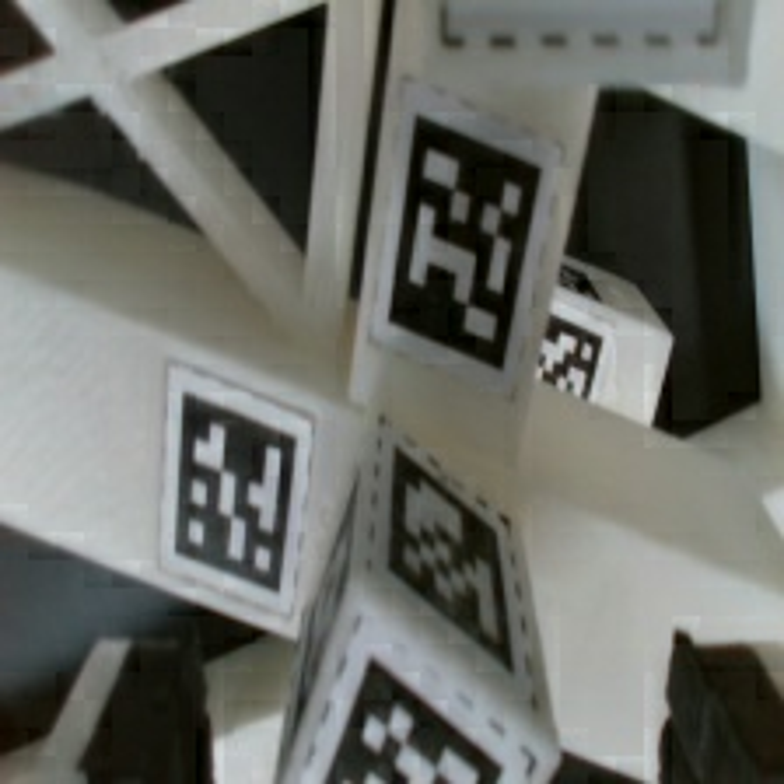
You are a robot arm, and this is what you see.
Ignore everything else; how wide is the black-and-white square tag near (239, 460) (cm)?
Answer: 2.6 cm.
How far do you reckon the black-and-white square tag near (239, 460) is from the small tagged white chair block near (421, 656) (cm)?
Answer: 4.4 cm.
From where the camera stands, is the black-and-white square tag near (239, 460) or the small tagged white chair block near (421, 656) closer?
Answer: The small tagged white chair block.
